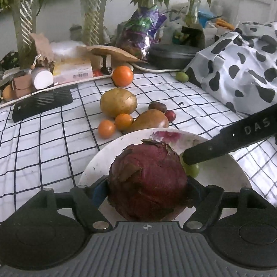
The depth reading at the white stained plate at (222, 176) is 18 centimetres.
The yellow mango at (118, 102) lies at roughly 25 centimetres from the camera.
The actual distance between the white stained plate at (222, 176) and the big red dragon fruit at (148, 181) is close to 13 centimetres.
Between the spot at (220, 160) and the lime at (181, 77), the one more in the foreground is the spot at (220, 160).
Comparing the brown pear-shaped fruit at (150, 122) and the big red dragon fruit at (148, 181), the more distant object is the brown pear-shaped fruit.
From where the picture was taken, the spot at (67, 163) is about 20 centimetres away.
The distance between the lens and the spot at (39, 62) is 32 centimetres.
